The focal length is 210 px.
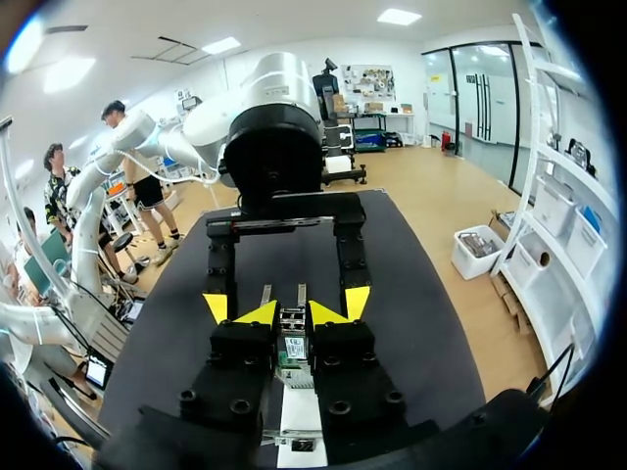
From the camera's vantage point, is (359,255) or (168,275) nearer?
(359,255)

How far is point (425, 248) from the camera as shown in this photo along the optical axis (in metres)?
1.346

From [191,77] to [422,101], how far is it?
4.315 m

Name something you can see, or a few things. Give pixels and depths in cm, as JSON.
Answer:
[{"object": "slim metal optical module", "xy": [302, 293], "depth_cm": 37.2}]

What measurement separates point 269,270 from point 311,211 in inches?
11.82

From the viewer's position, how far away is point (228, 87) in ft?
9.454

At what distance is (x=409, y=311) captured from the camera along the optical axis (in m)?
0.297

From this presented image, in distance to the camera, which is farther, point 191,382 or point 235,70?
point 235,70

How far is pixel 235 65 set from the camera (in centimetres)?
263.8

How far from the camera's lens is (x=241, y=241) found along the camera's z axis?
54.9 cm

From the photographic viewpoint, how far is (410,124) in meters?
3.036

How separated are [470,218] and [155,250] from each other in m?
3.402

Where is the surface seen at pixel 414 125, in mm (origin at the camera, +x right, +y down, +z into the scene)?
(2106, -1887, 3036)

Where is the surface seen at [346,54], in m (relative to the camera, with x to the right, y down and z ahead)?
(0.762, -2.887, 2.453)

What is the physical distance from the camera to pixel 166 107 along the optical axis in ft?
9.915

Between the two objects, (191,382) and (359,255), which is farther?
(191,382)

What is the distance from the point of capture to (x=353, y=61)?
8.259ft

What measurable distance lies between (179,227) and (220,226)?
2.580m
